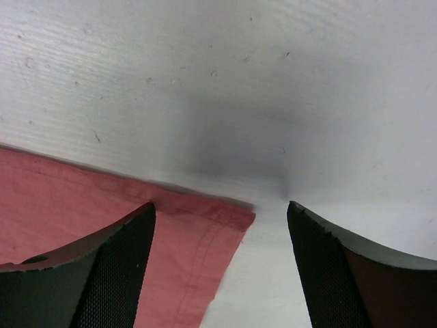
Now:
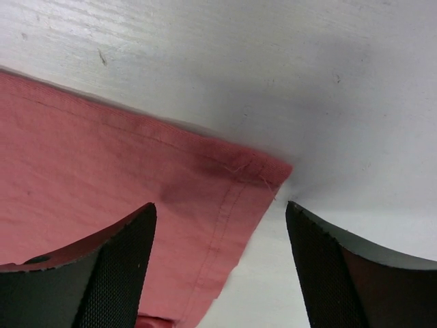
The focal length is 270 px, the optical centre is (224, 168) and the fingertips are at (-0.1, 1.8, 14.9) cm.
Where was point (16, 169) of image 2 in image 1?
[5, 227]
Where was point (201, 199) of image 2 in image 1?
[180, 244]
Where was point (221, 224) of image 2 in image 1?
[198, 264]
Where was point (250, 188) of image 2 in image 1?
[222, 232]
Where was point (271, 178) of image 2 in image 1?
[238, 224]
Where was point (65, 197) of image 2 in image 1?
[52, 248]
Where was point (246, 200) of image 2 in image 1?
[219, 242]
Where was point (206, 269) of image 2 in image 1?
[185, 305]
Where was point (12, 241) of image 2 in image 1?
out of view
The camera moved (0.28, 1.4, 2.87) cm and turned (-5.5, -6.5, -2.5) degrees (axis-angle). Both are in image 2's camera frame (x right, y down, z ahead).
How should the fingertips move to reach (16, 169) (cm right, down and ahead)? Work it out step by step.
In image 1: (5, 227)
Lens distortion: small
Without the rotation = (5, 227) rotated by (5.5, 6.5, 2.5) degrees = (53, 189)
Shift in x = 53 - 16 = 37 px
Pixels from centre = 53 - 224 = -171 px
Depth = (focal length * move right - pixels from centre * move ahead) / shift = (270 * 0.28 - (-171) * 2.87) / 37 = (75.6 - (-490.77)) / 37 = 566.37 / 37 = 15.3 cm
Right of the camera ~ -12.0 cm
Down from the camera ~ 0.0 cm
From the fingertips = (right, down, depth) - fingertips = (-12.0, 0.0, 15.3) - (-0.1, 1.8, 14.9) = (-11.9, -1.8, 0.4) cm
Is that point where the fingertips would close? no
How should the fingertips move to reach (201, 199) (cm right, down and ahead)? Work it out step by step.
In image 1: (180, 244)
Lens distortion: small
Without the rotation = (180, 244) rotated by (5.5, 6.5, 2.5) degrees = (209, 215)
Shift in y = 215 - 199 = 16 px
Pixels from centre = 215 - 168 = 47 px
Depth = (focal length * move down - pixels from centre * move ahead) / shift = (270 * 1.4 - 47 * 2.87) / 16 = (378 - 134.89) / 16 = 243.11 / 16 = 15.2 cm
Right of the camera = (x - centre x) * depth / focal length = (201 - 224) * 15.2 / 270 = -1.3 cm
Down from the camera = (y - centre y) * depth / focal length = (199 - 168) * 15.2 / 270 = 1.7 cm
From the fingertips = (right, down, depth) - fingertips = (-1.3, 1.7, 15.2) - (-0.1, 1.8, 14.9) = (-1.2, -0.1, 0.3) cm
Is that point where the fingertips would close? yes
